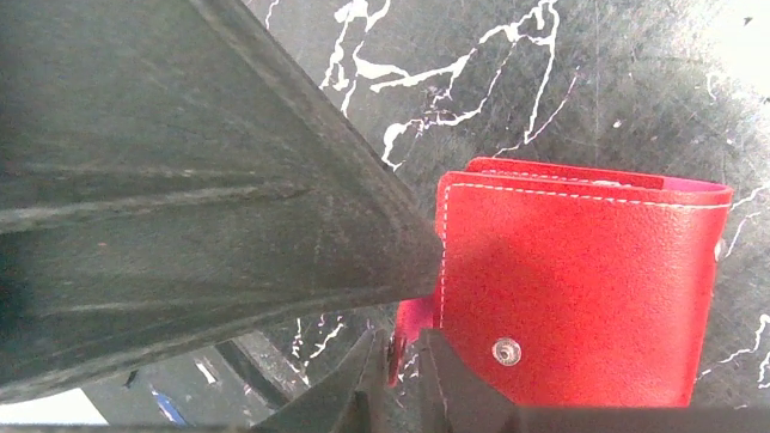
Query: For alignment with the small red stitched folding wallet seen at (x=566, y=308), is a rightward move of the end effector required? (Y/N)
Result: Y
